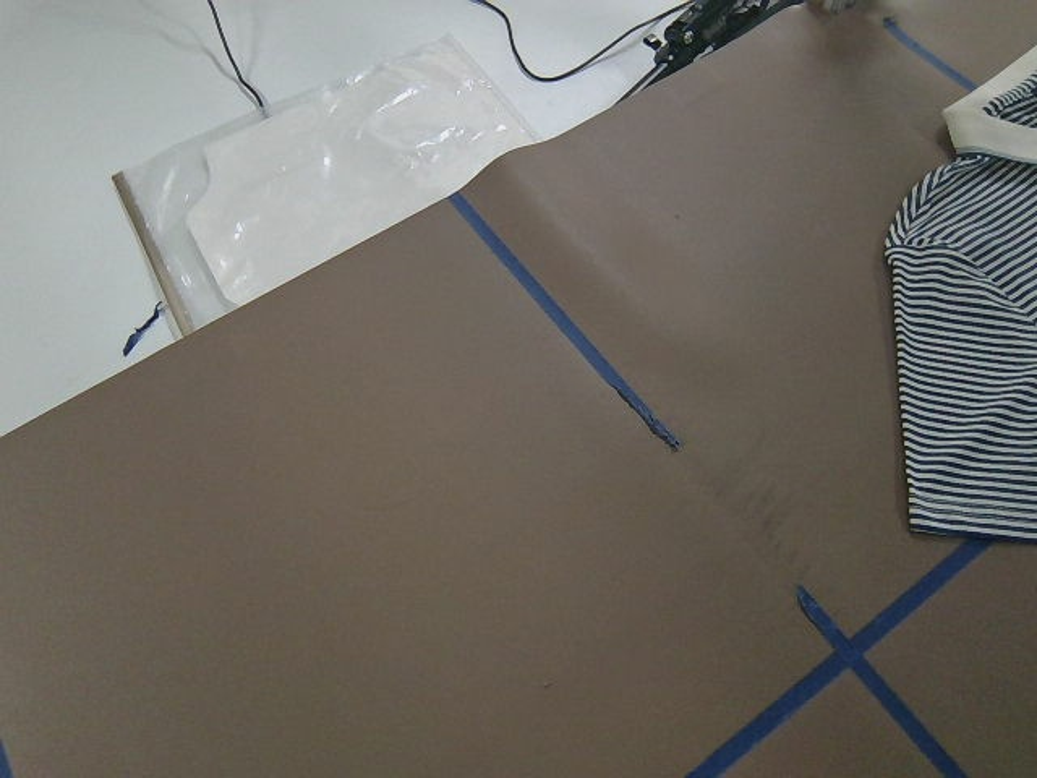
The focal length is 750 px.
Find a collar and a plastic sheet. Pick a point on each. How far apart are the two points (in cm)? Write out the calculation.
Collar: at (977, 130), depth ~ 56.3 cm
Plastic sheet: at (271, 193), depth ~ 70.4 cm
Difference across the image ~ 57.6 cm
Depth difference = 70.4 - 56.3 = 14.1 cm
Straight-line distance = sqrt(difference across the image**2 + depth difference**2) = sqrt(57.6**2 + 14.1**2) = 59.3 cm
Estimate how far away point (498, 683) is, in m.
0.406
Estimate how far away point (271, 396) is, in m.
0.491
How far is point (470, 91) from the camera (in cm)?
76.3
